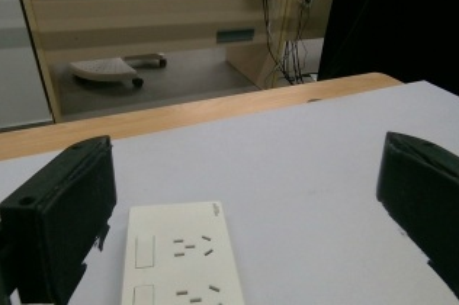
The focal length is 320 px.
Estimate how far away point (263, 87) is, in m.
1.95
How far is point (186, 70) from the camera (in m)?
2.14
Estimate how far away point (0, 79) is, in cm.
119.5
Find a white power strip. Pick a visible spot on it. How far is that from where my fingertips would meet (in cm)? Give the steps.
Where the fingertips would meet: at (242, 148), depth ≈ 11.2 cm
White power strip: at (180, 270), depth ≈ 23.5 cm
Forward = object depth − fingertip depth = 23.5 − 11.2 = 12.3 cm
Right of the fingertips ≈ -3.4 cm
Down from the fingertips ≈ 9.9 cm
Distance = √(forward² + right² + down²) = √(12.3² + (-3.4)² + 9.9²) = 16.2 cm
